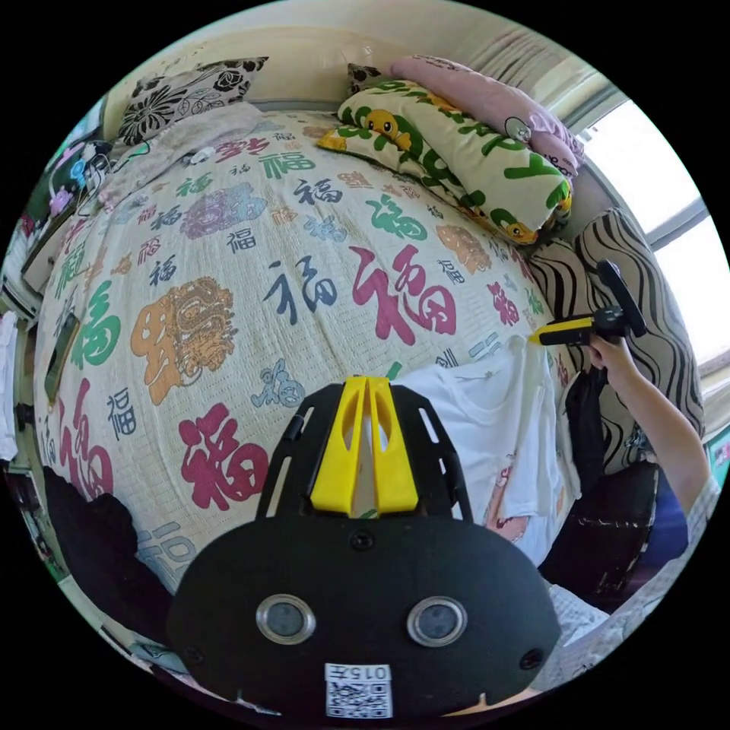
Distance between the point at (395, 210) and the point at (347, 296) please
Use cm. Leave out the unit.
30.3
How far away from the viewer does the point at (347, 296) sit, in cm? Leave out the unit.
31.7
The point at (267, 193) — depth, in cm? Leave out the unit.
32.6
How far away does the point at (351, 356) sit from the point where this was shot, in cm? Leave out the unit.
29.4
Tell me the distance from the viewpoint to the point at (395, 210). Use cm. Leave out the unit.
42.1
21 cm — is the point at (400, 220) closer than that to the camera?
No.
